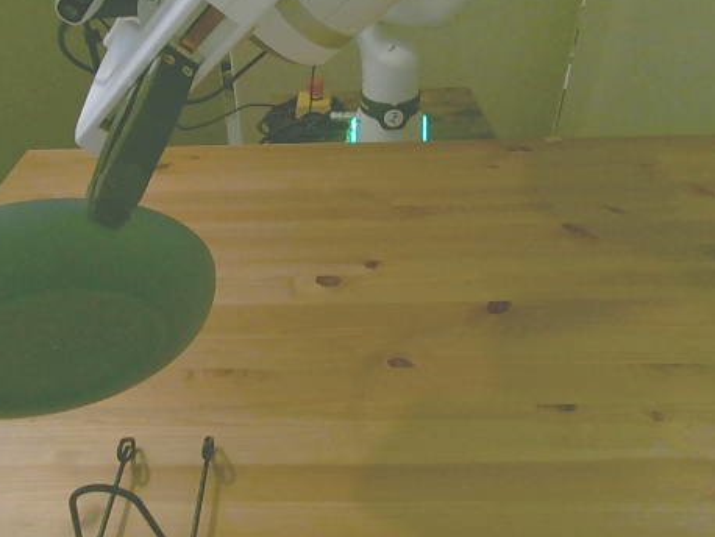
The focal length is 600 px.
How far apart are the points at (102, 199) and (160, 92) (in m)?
0.07
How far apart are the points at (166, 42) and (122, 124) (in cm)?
5.0
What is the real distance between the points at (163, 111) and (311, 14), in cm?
17.9
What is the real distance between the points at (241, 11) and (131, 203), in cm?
11.1
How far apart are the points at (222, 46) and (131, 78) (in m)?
0.07
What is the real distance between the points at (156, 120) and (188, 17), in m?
0.06
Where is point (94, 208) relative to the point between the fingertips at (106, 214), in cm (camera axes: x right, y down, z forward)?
-0.5, -0.3, -0.3
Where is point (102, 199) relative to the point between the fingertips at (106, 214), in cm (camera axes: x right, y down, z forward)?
0.0, -0.8, -0.7
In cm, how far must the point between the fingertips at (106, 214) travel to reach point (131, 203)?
1.3
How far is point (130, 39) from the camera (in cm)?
40.4
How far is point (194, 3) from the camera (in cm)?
30.4
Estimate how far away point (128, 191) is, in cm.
29.7
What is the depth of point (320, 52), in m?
0.48
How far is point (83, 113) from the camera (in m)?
0.41
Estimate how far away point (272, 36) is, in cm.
47.3
